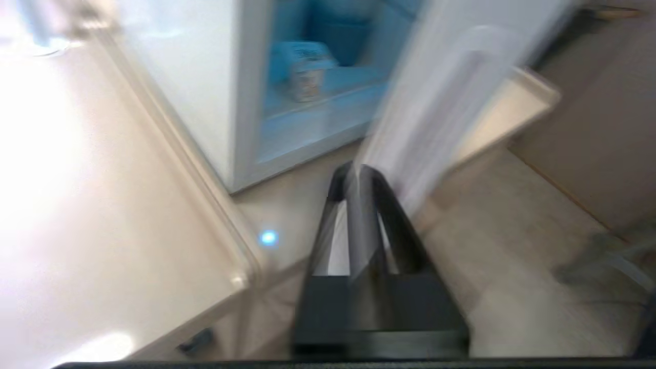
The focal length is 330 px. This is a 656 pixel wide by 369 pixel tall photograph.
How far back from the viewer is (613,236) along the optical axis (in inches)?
68.43

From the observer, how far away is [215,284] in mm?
354

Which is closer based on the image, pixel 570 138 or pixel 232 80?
pixel 232 80

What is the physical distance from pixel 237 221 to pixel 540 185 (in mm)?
2235

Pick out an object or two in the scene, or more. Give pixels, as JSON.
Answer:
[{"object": "door", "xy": [446, 102]}]

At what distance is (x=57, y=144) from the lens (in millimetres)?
420

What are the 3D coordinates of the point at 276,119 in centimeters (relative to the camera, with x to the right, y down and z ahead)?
(-7.2, -9.6, 45.9)

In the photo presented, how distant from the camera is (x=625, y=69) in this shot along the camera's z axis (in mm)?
1656

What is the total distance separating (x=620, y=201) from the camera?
6.208 ft

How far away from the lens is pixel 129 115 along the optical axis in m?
0.47

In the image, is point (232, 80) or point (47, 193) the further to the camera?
point (47, 193)

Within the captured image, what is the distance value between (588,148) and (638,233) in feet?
1.84

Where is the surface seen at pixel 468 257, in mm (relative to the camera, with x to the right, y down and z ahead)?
(679, 332, 1634)

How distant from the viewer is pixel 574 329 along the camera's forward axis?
159.9cm

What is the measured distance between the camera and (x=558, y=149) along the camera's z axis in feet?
6.68

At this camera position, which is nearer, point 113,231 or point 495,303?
point 113,231

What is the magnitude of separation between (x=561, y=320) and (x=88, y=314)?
1.94 meters

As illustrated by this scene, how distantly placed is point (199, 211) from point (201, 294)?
10.2cm
